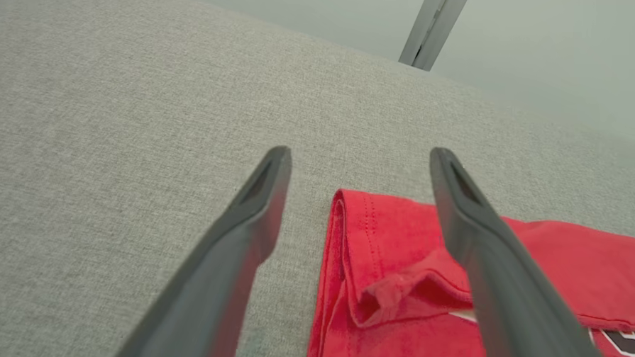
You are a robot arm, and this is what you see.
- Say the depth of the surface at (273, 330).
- Somewhere near 6.8 in.
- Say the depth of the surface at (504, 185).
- Somewhere near 10.8 in.
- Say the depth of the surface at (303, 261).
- Somewhere near 7.7 in.
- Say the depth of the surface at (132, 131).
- Somewhere near 9.0 in.
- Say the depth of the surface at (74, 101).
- Somewhere near 9.2 in.
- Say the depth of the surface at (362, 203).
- Somewhere near 8.1 in.
